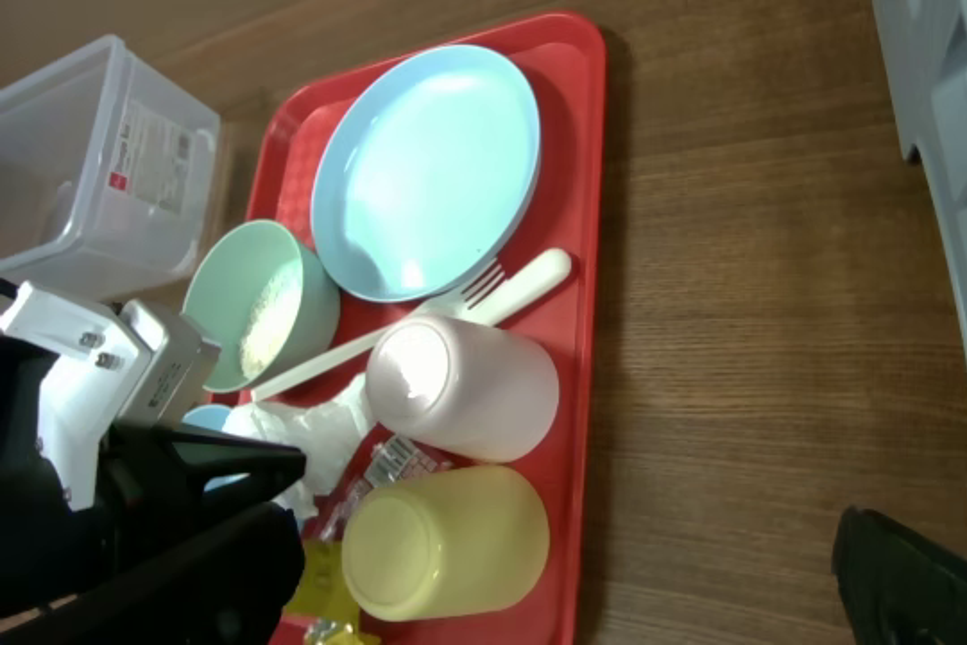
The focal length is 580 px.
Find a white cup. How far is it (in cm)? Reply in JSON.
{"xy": [462, 391], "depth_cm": 25.5}
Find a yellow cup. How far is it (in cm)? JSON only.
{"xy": [448, 531], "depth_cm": 24.2}
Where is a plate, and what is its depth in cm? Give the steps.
Position in the image: (427, 169)
Opposite edges: (365, 298), (490, 50)
Apparent size = √((490 - 365)² + (298 - 50)²) = 278 px
Real size ≈ 18.4 cm
Distance = focal length · real size / apparent size = 580 · 18.4 / 278 = 38.4 cm
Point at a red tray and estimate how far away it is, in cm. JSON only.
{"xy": [556, 45], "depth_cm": 38.7}
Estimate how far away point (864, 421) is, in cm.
26.1
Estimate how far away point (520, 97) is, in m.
0.37
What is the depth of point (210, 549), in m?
0.07
